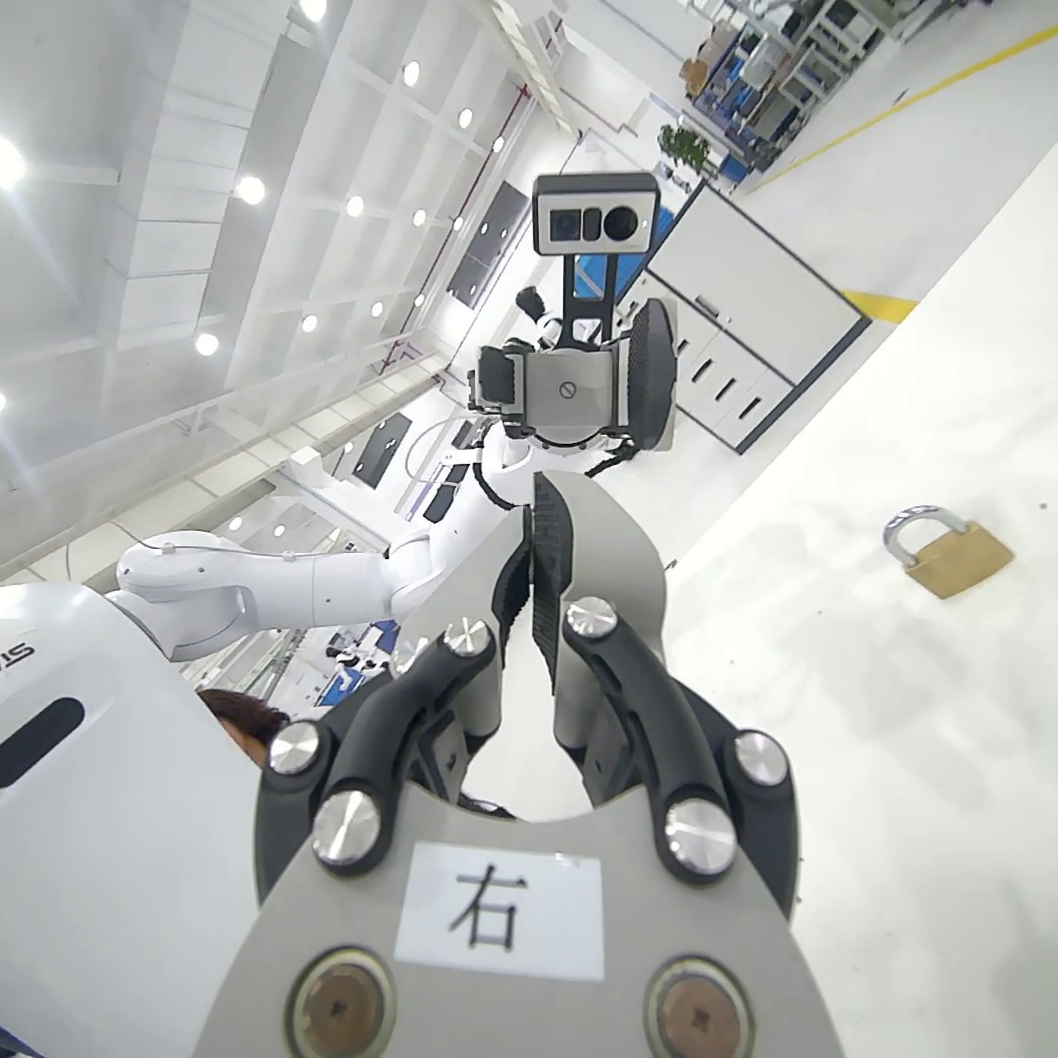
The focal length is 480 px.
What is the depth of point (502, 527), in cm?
12.1
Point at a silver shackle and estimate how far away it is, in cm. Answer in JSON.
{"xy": [928, 512], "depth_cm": 25.0}
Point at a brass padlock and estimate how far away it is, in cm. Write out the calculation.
Location: (968, 552)
Edge pixels: (917, 581), (967, 521)
Span in pixels = √((967 − 917)² + (581 − 521)²) = 78 px
Actual span ≈ 4.1 cm
Distance = focal length × actual span ÷ span in pixels = 480 × 4.1 ÷ 78 = 25.2 cm
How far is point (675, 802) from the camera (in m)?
0.062
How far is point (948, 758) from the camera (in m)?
0.221
